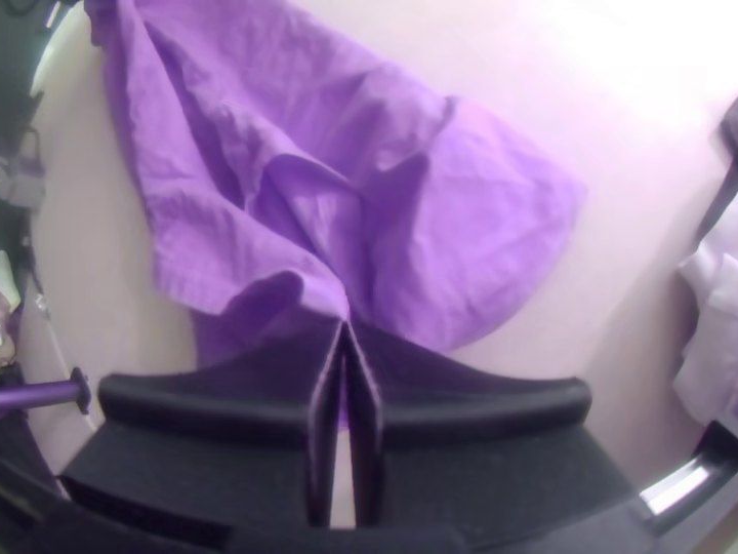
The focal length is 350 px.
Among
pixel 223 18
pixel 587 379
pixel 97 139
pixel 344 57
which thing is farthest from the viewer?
pixel 97 139

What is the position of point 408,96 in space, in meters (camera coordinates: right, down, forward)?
(0.018, -0.076, 0.135)

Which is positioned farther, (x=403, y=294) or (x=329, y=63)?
(x=329, y=63)

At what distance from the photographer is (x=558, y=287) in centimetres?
16.8

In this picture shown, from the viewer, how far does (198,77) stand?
209mm

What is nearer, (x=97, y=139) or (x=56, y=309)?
(x=97, y=139)

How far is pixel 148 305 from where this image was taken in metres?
0.262

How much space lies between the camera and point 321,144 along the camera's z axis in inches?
6.79

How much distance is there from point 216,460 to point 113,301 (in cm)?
33.7

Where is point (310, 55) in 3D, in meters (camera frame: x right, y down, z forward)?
(-0.038, -0.145, 0.197)

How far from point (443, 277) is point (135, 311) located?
279 millimetres

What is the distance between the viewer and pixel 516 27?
16.8 cm

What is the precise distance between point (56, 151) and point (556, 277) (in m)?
0.634

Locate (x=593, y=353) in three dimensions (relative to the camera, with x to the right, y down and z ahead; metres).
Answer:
(0.122, 0.045, 0.161)

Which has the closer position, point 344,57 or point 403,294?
point 403,294

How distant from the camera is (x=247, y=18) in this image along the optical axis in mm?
221

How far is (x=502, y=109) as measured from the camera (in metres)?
0.175

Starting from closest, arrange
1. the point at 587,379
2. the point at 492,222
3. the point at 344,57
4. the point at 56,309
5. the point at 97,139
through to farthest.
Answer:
the point at 492,222, the point at 587,379, the point at 344,57, the point at 97,139, the point at 56,309

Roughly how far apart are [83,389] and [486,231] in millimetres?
454

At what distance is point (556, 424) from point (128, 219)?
1.149 feet

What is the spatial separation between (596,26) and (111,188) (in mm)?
450

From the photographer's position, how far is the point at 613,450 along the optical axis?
15.4 centimetres

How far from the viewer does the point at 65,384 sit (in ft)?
0.950
